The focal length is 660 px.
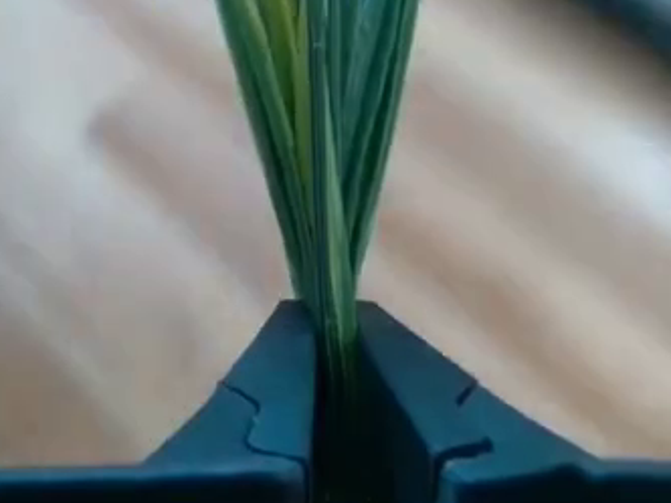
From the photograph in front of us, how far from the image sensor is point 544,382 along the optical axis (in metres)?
0.224

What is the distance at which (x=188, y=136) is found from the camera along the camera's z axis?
0.241 meters

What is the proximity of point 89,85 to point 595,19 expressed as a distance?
0.214 m

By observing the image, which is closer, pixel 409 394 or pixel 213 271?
pixel 409 394

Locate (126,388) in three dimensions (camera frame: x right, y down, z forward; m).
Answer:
(-0.066, 0.043, 0.204)

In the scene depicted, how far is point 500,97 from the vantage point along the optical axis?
10.44 inches

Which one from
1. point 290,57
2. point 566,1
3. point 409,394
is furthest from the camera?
point 566,1

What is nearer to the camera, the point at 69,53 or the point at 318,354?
the point at 318,354

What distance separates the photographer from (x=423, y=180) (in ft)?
0.809

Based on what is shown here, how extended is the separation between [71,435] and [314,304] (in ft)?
0.436

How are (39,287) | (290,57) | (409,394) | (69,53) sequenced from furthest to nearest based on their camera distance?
(69,53)
(39,287)
(290,57)
(409,394)

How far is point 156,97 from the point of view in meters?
0.245

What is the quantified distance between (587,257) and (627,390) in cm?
4.7

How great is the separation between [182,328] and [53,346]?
0.042m

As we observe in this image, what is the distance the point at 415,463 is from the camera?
66 millimetres

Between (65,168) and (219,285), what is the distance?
0.236ft

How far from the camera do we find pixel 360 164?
0.101 m

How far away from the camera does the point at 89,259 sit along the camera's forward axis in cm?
21.8

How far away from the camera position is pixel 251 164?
24.0 centimetres

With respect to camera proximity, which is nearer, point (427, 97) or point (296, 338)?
point (296, 338)

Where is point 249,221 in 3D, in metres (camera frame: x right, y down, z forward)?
(-0.031, -0.011, 0.231)

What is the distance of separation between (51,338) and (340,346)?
0.488 feet

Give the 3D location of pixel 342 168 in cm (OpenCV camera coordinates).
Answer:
(0.1, -1.3, 9.9)
